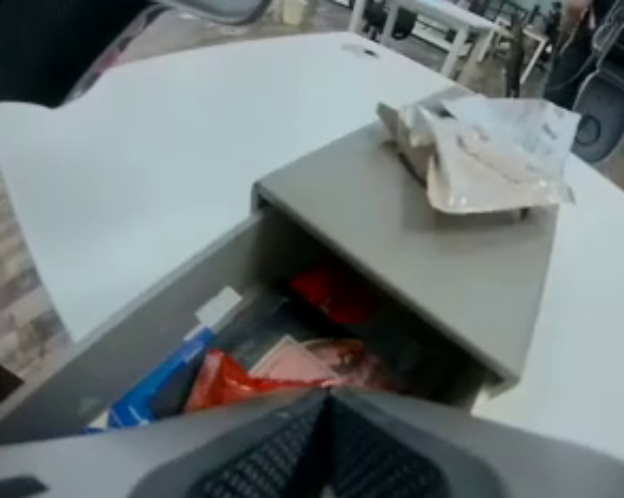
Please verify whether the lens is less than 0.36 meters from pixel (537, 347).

Yes

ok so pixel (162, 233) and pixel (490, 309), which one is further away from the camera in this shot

Pixel (162, 233)

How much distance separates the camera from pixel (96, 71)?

0.108 meters

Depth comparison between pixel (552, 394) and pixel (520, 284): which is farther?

Pixel (552, 394)

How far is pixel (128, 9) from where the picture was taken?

0.083 meters

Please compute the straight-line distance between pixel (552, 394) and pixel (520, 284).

0.106 meters

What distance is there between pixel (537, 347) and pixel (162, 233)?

0.241 meters

